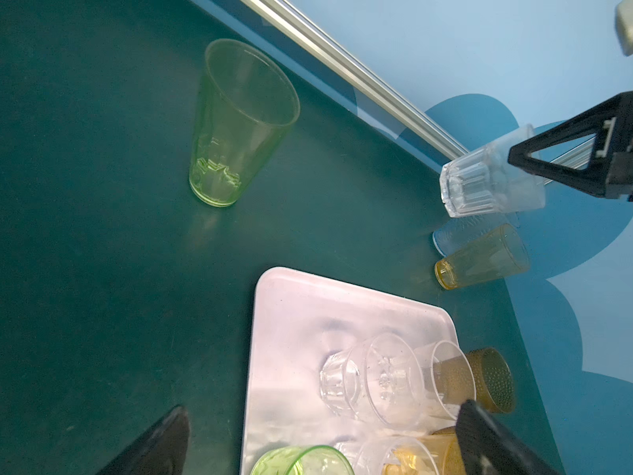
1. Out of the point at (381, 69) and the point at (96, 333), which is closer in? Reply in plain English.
Going with the point at (96, 333).
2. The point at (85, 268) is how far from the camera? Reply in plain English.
I'd say 227 mm.
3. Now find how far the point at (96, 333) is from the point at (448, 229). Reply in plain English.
Best guess: 556 mm.
